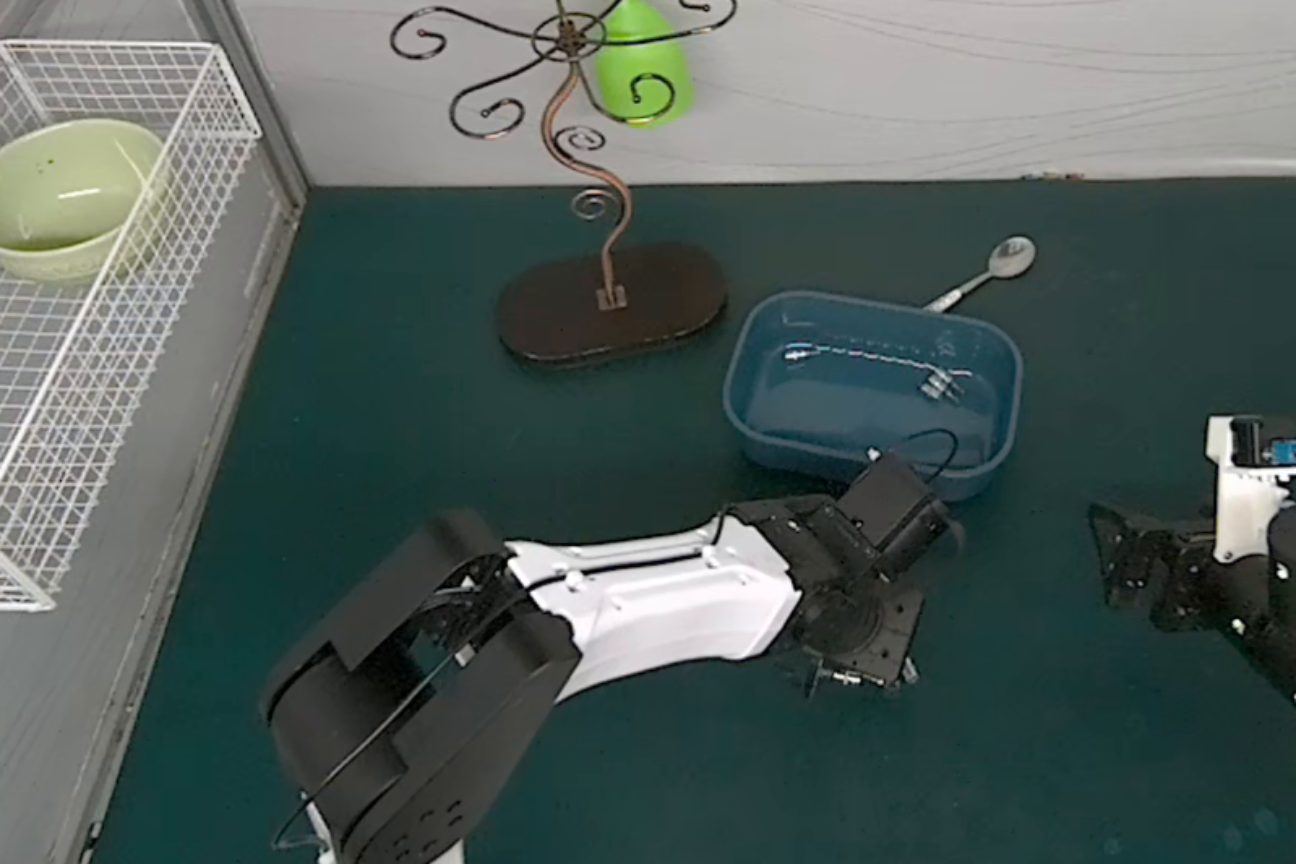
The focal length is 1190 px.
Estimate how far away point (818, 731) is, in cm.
89.3
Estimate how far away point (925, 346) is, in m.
1.08
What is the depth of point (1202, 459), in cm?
77.1
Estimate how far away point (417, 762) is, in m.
0.46
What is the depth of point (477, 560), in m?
0.50
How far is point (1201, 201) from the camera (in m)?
1.23
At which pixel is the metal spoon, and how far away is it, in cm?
(1012, 255), 116.2 cm
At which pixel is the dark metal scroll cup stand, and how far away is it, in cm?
(566, 320), 109.3 cm
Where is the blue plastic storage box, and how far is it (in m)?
(808, 378), 1.105 m
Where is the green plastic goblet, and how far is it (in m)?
(641, 76), 0.846 m
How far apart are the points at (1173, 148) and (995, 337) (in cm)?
35.8
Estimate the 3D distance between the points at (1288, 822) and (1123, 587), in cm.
23.3
